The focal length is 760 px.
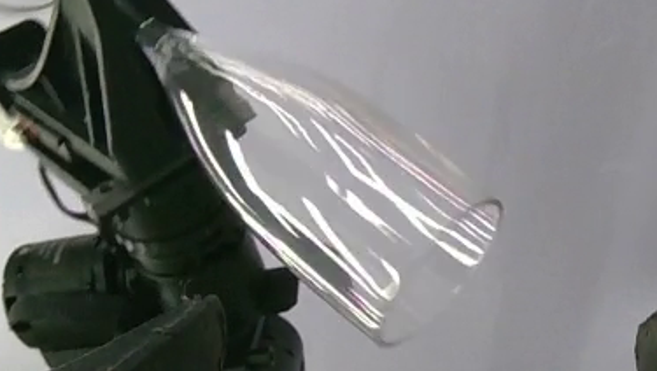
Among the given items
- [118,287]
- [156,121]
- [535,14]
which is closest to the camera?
[156,121]

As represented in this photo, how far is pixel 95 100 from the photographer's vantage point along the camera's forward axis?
1.023 ft

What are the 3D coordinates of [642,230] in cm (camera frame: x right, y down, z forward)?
(31.5, 4.4, 72.3)

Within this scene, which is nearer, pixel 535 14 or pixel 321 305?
pixel 535 14

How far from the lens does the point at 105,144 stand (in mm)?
316

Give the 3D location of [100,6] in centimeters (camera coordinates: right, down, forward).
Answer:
(-7.6, -6.1, 27.8)

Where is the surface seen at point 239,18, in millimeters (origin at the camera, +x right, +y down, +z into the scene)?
(-75, -145, 696)

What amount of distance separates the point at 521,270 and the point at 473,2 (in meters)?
0.263

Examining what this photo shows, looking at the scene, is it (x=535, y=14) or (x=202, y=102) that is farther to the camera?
(x=535, y=14)

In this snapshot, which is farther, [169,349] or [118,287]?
[118,287]

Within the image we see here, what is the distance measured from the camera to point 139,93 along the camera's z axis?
0.296m

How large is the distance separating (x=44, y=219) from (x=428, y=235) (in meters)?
0.600

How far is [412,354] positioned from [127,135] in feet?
1.726

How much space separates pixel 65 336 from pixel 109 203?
101 millimetres

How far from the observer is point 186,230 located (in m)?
0.351

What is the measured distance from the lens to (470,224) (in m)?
0.217

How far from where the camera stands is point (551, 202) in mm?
720

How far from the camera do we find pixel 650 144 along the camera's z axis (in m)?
0.702

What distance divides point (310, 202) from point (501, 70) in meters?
0.499

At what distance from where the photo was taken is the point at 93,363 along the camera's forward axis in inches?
4.55

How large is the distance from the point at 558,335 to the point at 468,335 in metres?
0.094

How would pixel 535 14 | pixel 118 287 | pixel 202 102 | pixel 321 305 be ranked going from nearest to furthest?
pixel 202 102 → pixel 118 287 → pixel 535 14 → pixel 321 305

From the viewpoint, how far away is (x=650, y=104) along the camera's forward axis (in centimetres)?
69.3
